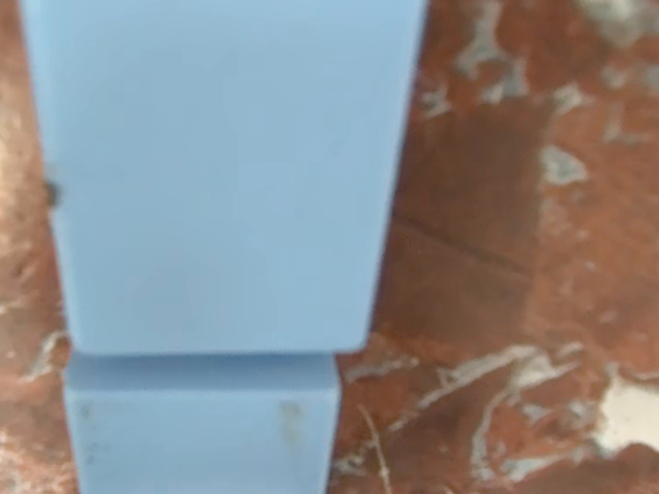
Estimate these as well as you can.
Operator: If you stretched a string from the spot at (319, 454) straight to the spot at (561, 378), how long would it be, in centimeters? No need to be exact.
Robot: Roughly 4 centimeters.
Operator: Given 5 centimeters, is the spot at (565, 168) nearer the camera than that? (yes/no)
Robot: No.
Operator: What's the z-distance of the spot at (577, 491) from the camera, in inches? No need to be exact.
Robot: Roughly 4 inches.
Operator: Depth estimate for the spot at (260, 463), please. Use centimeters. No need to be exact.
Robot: Roughly 7 centimeters.
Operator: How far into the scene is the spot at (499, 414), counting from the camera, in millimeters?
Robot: Roughly 94 millimeters.
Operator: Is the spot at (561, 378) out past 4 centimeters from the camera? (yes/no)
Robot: Yes.
